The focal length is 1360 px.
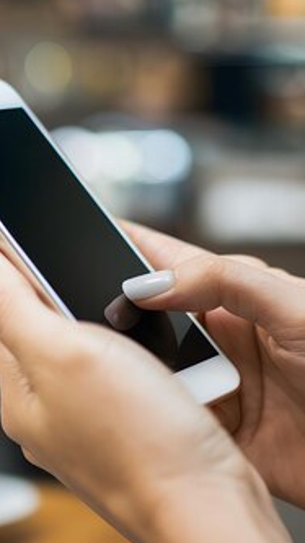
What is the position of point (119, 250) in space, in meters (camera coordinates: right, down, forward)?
(-0.02, -0.01, 0.92)

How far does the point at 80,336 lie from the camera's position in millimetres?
672

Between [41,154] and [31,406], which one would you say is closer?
[31,406]

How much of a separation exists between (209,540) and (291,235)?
14.9ft

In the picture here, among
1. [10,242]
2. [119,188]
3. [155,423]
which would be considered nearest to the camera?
[155,423]

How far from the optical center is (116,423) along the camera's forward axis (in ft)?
2.12

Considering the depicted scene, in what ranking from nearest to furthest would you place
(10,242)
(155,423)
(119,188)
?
(155,423) < (10,242) < (119,188)

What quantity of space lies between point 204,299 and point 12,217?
0.15 metres

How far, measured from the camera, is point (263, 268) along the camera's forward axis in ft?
2.91

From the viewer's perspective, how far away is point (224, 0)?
601 centimetres

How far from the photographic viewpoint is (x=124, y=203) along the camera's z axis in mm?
5349

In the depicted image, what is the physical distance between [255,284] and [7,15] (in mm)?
5430

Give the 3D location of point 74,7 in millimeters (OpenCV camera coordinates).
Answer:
(-349, -1179, 6040)

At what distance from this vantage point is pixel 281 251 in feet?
16.7

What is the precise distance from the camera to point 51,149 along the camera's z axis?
0.98 meters

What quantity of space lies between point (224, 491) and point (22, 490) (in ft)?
2.24

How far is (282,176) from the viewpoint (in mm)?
5507

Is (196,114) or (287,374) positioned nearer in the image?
(287,374)

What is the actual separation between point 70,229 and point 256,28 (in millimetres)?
5214

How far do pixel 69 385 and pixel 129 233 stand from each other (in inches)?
13.6

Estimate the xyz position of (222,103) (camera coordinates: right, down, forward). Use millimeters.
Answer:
(320, -766, 6201)

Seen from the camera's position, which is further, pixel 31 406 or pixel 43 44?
pixel 43 44

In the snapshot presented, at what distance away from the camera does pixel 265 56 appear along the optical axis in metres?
6.11
